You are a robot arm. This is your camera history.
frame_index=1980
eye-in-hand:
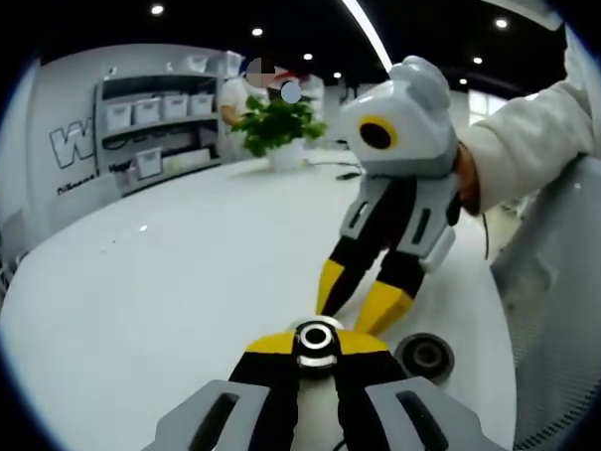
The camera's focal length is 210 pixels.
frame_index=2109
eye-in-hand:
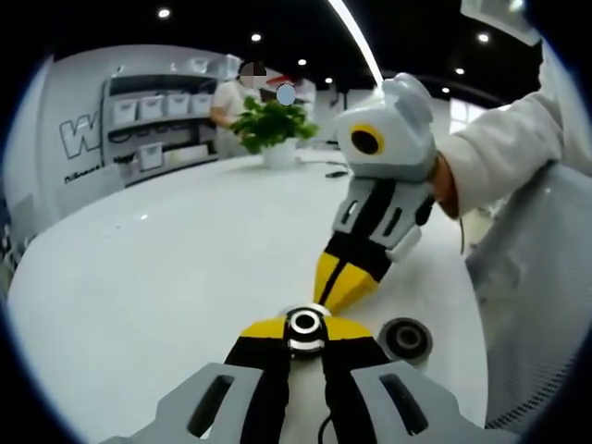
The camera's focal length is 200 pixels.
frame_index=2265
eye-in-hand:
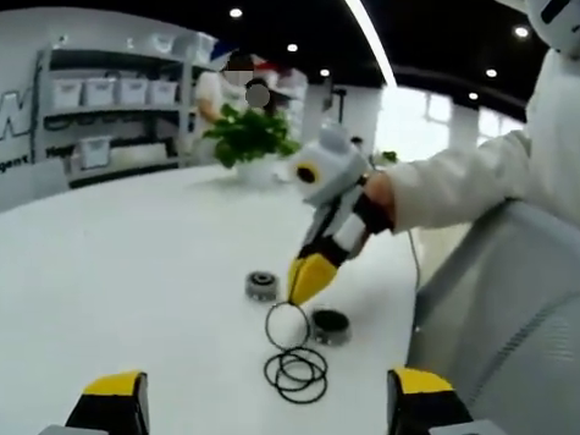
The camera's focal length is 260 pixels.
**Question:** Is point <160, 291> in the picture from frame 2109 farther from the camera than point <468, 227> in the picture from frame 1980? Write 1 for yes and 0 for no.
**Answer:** 0

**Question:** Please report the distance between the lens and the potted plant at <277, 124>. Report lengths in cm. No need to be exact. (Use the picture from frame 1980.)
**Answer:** 68 cm

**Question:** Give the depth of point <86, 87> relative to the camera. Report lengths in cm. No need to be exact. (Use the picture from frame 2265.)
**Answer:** 140 cm

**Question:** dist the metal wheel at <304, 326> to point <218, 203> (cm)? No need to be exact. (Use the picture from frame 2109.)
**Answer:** 35 cm

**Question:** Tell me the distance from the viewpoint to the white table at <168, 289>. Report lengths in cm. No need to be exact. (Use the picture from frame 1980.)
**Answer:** 19 cm

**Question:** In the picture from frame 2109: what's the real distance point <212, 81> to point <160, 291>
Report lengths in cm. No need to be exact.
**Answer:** 276 cm

